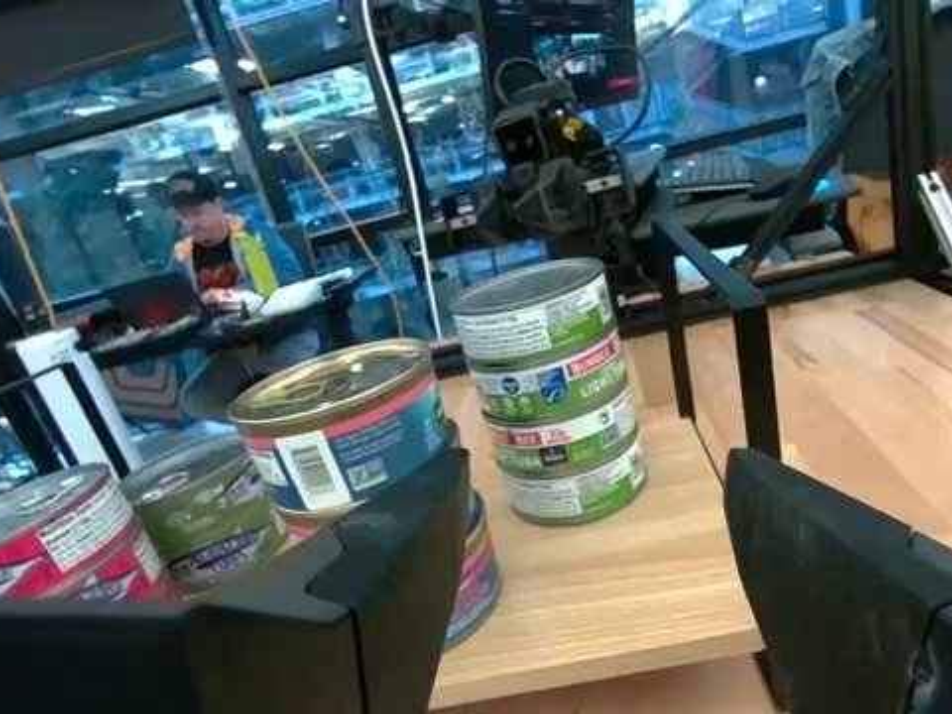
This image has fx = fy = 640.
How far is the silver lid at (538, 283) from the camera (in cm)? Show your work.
True size ≈ 8.1 cm
Edges: (450, 306), (602, 268)
Size in the image = √((602 − 450)² + (306 − 268)²) = 157 px
Depth = focal length × true size ÷ size in the image = 640 × 8.1 ÷ 157 = 33.0 cm
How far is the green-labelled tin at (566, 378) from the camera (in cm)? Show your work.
True size ≈ 7.9 cm
Edges: (481, 399), (625, 365)
Size in the image = √((625 − 481)² + (399 − 365)²) = 148 px
Depth = focal length × true size ÷ size in the image = 640 × 7.9 ÷ 148 = 34.2 cm
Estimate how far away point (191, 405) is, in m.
2.59
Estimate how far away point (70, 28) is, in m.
2.21
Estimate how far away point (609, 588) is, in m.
0.30
